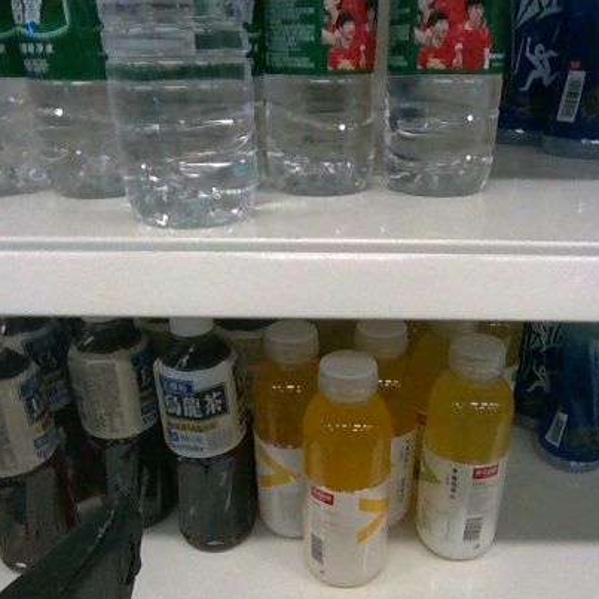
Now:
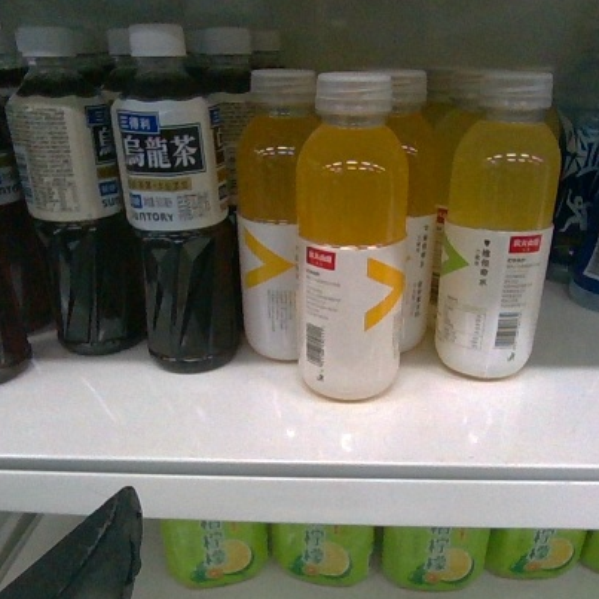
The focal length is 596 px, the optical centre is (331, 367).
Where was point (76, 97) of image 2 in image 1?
[124, 350]
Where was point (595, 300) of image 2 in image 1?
[555, 459]
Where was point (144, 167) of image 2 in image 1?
[181, 415]
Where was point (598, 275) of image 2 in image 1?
[556, 442]
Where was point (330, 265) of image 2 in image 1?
[330, 501]
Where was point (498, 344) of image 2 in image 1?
[466, 538]
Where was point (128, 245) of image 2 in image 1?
[163, 447]
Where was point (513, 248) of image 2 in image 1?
[476, 476]
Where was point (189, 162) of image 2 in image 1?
[216, 410]
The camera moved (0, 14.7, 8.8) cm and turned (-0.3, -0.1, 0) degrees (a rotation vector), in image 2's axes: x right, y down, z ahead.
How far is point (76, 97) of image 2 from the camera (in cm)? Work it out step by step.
Same point in image 1: (124, 350)
Lens distortion: small
With the camera's turn undone = (124, 350) rotated by (0.3, 0.1, 0) degrees = (125, 347)
Parallax in y = 347 − 97 = 250 px
Pixels from centre = 347 − 367 = -20 px
Depth = (focal length × move down − pixels from centre × move ahead) / parallax = (596 × 14.7 − (-20) × 8.8) / 250 = (8761.2 − (-176)) / 250 = 8937.2 / 250 = 35.7 cm
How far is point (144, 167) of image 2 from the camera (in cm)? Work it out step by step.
Same point in image 1: (181, 415)
Lens distortion: small
With the camera's turn undone = (181, 415) rotated by (0.3, 0.1, 0) degrees = (182, 412)
Parallax in y = 412 − 167 = 245 px
Pixels from centre = 412 − 367 = 45 px
Depth = (focal length × move down − pixels from centre × move ahead) / parallax = (596 × 14.7 − 45 × 8.8) / 245 = (8761.2 − 396) / 245 = 8365.2 / 245 = 34.1 cm
